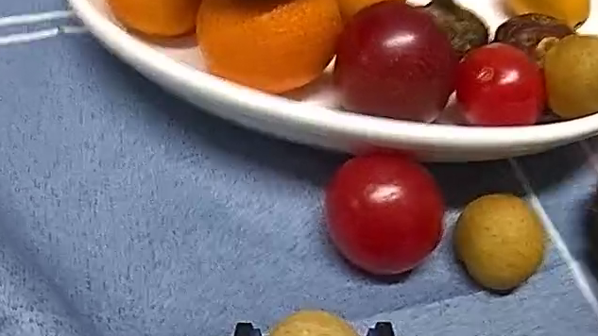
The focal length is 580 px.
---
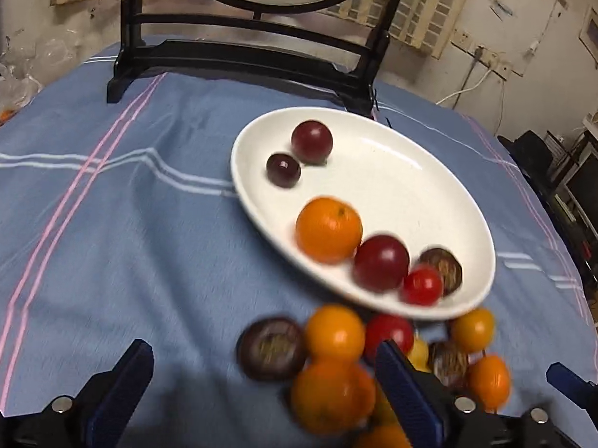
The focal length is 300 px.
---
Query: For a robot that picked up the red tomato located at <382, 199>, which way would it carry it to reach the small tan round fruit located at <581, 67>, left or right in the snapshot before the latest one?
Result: right
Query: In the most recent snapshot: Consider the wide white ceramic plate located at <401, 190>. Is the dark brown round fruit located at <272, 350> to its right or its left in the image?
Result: left
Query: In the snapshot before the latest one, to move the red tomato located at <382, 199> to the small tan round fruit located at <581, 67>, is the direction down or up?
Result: up
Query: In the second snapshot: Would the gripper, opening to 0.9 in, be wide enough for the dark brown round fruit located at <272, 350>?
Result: no
